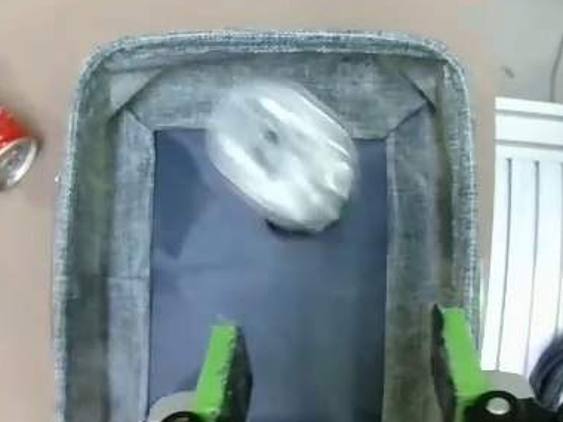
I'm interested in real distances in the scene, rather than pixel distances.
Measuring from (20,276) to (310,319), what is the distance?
0.21 m

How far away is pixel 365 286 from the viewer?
1.118ft

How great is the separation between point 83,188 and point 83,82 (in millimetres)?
61

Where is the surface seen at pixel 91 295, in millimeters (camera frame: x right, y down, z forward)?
(-115, 52, 309)

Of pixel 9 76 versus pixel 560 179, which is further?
pixel 560 179

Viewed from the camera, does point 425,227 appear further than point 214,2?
No

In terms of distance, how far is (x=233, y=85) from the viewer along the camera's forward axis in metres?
0.32

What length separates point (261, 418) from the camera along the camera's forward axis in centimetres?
33.5

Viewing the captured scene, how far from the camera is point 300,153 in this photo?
0.30 m

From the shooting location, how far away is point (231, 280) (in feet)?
1.12

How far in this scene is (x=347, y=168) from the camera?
310mm

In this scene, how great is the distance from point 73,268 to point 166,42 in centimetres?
13.8

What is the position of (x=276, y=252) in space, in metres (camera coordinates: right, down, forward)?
(-0.003, 0.027, 0.343)

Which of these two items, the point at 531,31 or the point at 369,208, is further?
the point at 531,31

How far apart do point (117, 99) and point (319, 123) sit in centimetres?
12.8

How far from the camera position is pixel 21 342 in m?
0.35

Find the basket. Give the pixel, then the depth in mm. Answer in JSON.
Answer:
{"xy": [102, 285], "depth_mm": 329}

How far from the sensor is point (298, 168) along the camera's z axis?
300 millimetres
